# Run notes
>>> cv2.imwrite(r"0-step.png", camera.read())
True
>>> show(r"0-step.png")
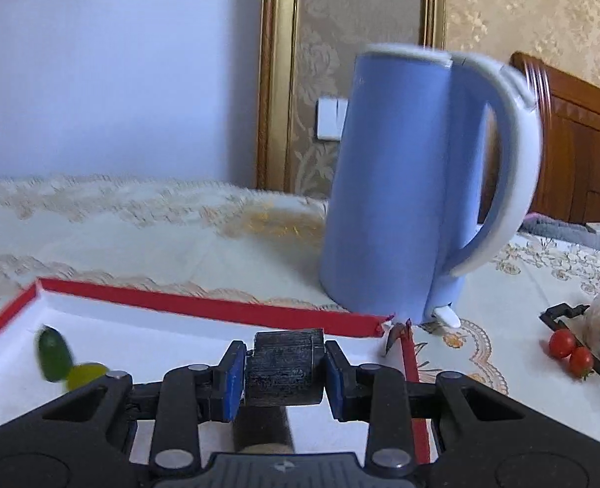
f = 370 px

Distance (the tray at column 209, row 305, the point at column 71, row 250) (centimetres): 24.3
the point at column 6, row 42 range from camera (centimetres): 69.6
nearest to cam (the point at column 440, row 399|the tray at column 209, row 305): point at column 440, row 399
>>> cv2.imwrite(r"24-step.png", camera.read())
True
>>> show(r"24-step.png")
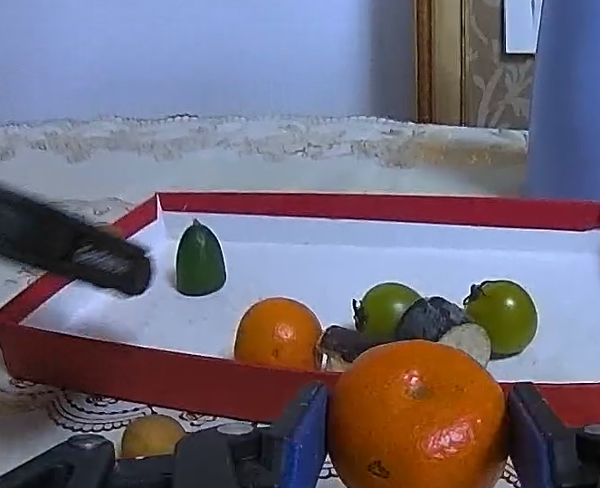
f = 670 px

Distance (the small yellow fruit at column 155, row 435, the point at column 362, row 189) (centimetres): 34.2
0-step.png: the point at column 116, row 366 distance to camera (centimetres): 24.0
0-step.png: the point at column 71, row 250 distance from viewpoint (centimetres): 39.0
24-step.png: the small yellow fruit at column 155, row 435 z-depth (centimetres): 24.7
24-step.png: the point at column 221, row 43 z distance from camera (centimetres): 109.8
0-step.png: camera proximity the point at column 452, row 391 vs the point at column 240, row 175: point at column 452, row 391
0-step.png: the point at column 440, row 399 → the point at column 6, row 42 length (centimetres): 124.0
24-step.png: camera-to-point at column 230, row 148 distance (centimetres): 68.4
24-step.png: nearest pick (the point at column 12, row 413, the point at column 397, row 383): point at column 397, row 383
